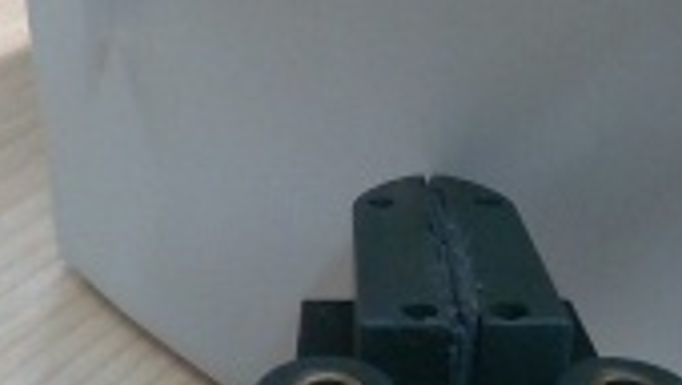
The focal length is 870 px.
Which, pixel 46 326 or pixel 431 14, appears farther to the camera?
pixel 46 326

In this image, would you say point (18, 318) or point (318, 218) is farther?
point (18, 318)

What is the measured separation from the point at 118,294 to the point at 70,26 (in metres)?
0.06

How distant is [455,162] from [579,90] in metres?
0.02

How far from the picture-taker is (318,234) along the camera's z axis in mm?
123

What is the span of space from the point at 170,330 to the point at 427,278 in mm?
95

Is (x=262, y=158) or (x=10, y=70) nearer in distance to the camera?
(x=262, y=158)

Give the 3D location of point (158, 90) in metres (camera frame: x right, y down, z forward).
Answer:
(-0.028, -0.015, 0.132)

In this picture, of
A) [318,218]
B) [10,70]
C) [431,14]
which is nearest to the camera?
[431,14]

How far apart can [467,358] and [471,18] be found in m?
0.04

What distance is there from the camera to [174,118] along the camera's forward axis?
133 millimetres

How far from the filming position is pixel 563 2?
0.271 feet

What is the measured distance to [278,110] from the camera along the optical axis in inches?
4.51

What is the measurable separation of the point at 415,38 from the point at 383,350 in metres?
0.04

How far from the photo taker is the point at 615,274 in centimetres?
9.1

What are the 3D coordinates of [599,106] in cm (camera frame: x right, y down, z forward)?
(2.5, -0.8, 8.5)

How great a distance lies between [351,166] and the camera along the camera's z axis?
0.362ft

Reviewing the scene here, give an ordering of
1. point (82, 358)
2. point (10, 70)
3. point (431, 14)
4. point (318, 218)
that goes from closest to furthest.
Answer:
point (431, 14), point (318, 218), point (82, 358), point (10, 70)

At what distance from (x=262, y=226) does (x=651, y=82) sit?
68 mm

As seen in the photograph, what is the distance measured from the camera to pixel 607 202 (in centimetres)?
8.9

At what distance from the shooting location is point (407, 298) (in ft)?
0.26

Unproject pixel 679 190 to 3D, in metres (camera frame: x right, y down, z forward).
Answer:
(0.033, 0.000, 0.083)

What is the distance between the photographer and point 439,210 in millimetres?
94
